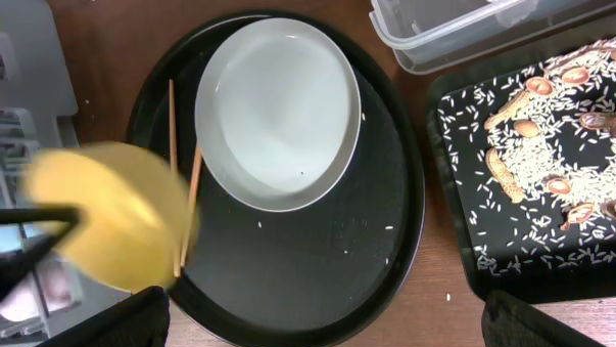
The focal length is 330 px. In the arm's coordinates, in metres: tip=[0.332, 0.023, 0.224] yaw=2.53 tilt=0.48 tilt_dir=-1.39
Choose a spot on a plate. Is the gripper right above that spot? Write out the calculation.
Plate: at (278, 102)
Spot straight below the gripper: (410, 200)
Gap right in the image ≈ -0.136 m
Gap up in the image ≈ 0.094 m
Image right, in the arm's axes = (cos(yaw), sin(yaw)) = (cos(2.53), sin(2.53)) = (-0.819, 0.574)
Image up, in the arm's axes = (-sin(yaw), cos(yaw)) = (-0.574, -0.819)
Move = gap right × image right + gap up × image up = -0.136 × (-0.819, 0.574) + 0.094 × (-0.574, -0.819) = (0.057, -0.155) m
Goal = tip + move = (0.332, 0.023) + (0.057, -0.155) = (0.389, -0.132) m
Length of the move = √(0.057² + (-0.155)²) = 0.165 m
Lined up (within 0.02 m)? 0.165 ≥ 0.02, so no
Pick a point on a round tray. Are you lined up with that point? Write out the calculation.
Round tray: at (291, 279)
Spot straight below the gripper: (410, 200)
Gap right in the image ≈ -0.125 m
Gap up in the image ≈ -0.096 m
Image right, in the arm's axes = (cos(yaw), sin(yaw)) = (cos(2.53), sin(2.53)) = (-0.819, 0.574)
Image up, in the arm's axes = (-sin(yaw), cos(yaw)) = (-0.574, -0.819)
Move = gap right × image right + gap up × image up = -0.125 × (-0.819, 0.574) + (-0.096) × (-0.574, -0.819) = (0.157, 0.007) m
Goal = tip + move = (0.332, 0.023) + (0.157, 0.007) = (0.489, 0.030) m
Length of the move = √(0.157² + 0.007²) = 0.157 m
Lined up (within 0.02 m)? 0.157 ≥ 0.02, so no
